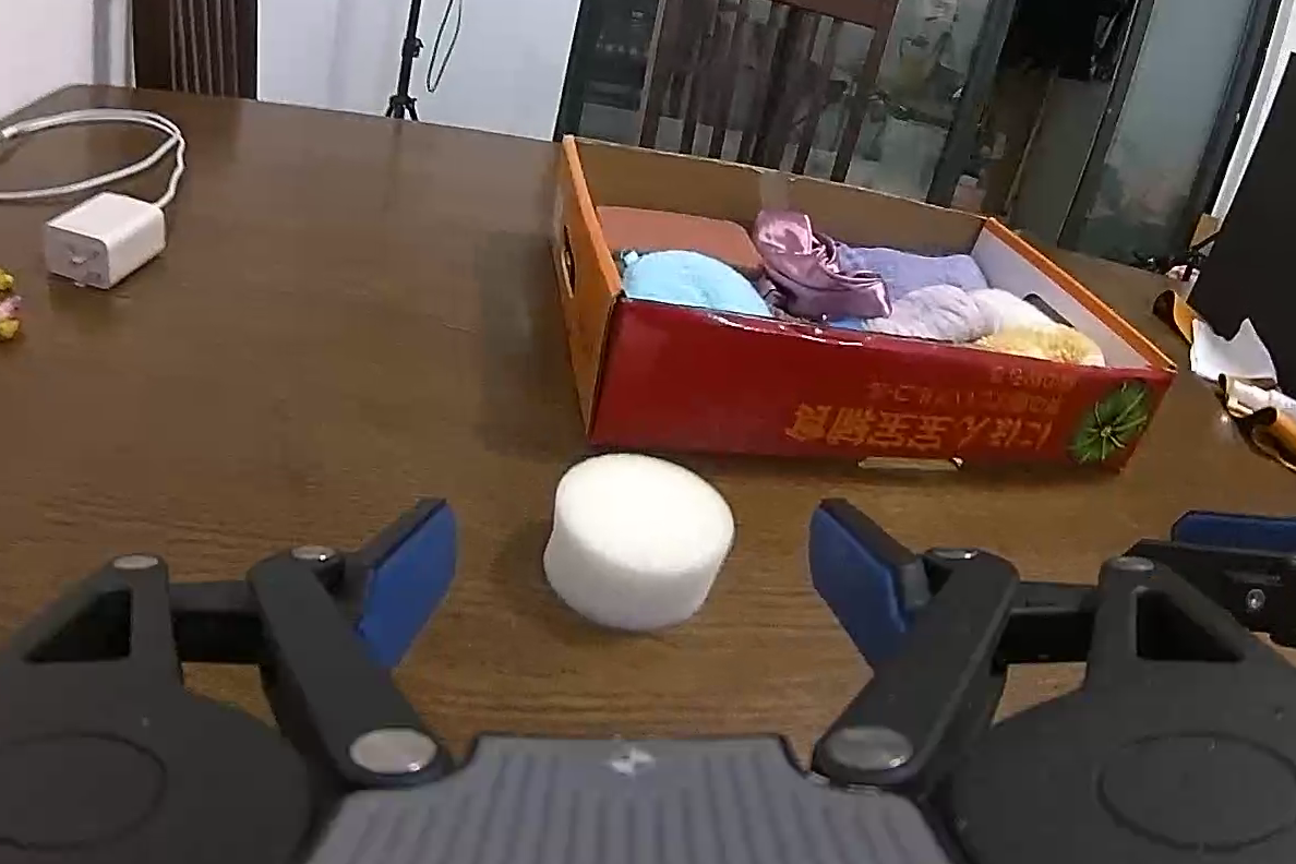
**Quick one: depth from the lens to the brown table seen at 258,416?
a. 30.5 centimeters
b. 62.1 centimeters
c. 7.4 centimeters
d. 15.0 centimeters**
a

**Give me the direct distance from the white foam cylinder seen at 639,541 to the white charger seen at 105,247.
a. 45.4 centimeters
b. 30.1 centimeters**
b

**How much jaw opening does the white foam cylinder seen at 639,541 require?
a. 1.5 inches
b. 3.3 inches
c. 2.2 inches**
c

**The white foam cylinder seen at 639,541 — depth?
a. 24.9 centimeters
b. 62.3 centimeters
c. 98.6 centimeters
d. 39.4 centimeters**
a

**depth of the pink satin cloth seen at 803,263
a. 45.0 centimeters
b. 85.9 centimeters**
a

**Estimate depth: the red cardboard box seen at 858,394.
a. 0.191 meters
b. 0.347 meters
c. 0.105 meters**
b

